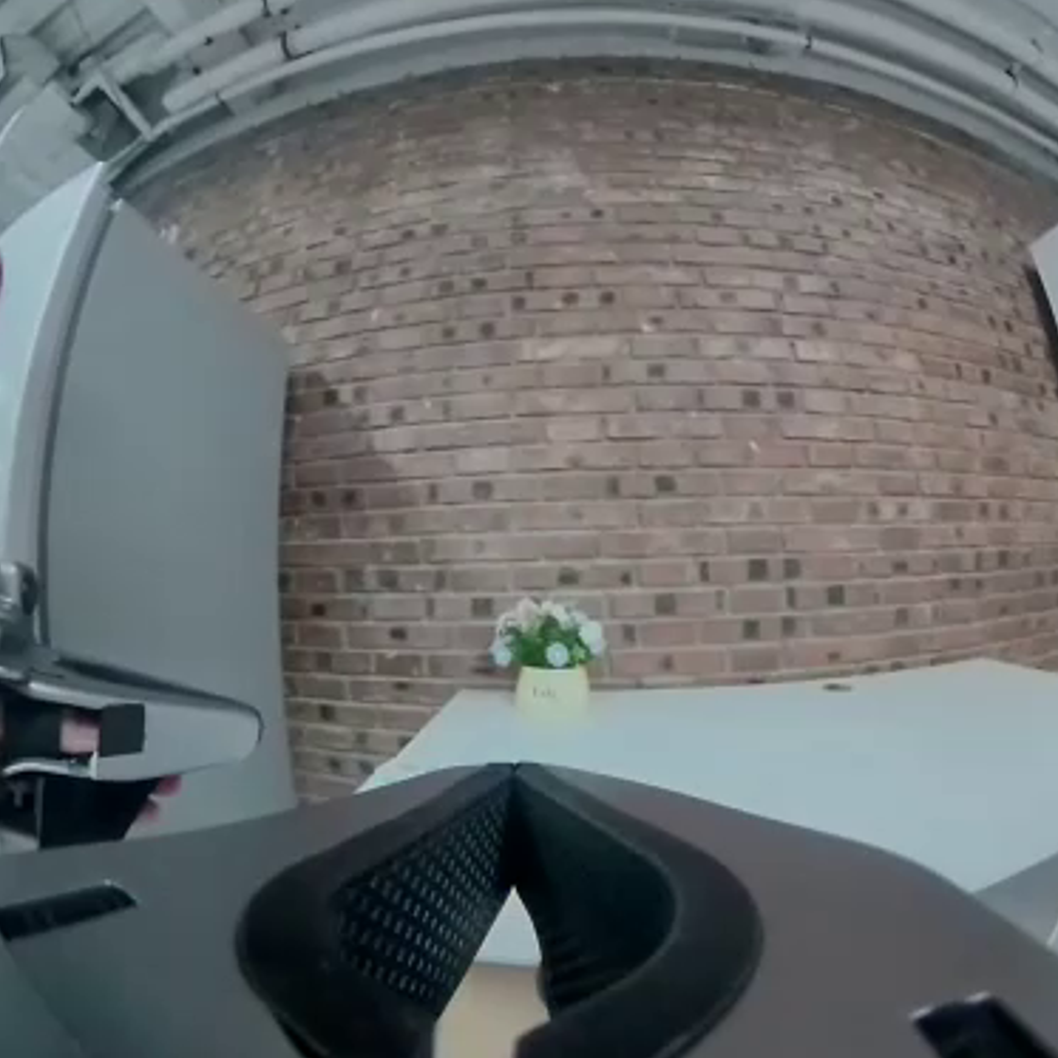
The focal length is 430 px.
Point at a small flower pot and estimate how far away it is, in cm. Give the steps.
Position in the image: (554, 696)
Opposite edges: (517, 694), (588, 694)
Span in the image = 588 - 517 = 71 px
Real span ~ 11.8 cm
Distance = focal length * real span / span in the image = 430 * 11.8 / 71 = 71.5 cm
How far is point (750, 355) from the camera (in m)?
0.80
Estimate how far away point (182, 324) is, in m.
0.51
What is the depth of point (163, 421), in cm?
50.2
